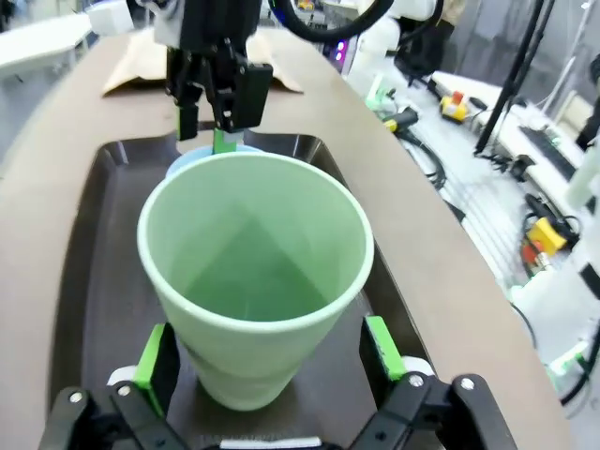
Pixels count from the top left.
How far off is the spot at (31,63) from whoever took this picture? roughly 745 millimeters
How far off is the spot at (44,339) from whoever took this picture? roughly 222 millimeters
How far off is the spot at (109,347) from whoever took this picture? roughly 230 millimeters
